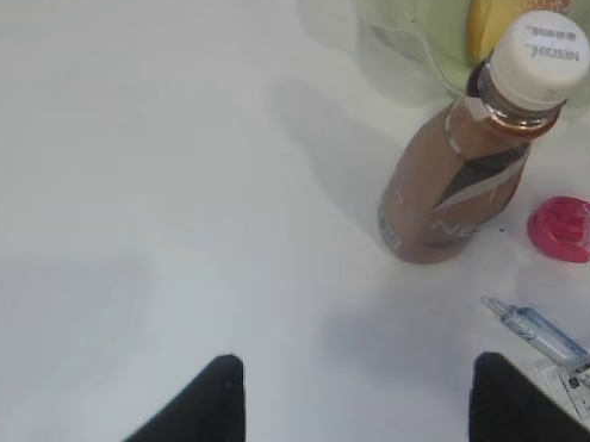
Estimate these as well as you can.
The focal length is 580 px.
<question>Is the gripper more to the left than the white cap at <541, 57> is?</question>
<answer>Yes.</answer>
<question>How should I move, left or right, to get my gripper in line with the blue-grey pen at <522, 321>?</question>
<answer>right</answer>
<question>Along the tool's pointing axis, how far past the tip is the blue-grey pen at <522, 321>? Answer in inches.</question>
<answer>7.7</answer>
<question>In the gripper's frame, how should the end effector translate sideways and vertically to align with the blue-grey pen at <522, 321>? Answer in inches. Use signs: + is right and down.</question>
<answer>3.8, 3.5</answer>
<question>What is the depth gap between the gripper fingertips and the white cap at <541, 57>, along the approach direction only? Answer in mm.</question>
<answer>109</answer>
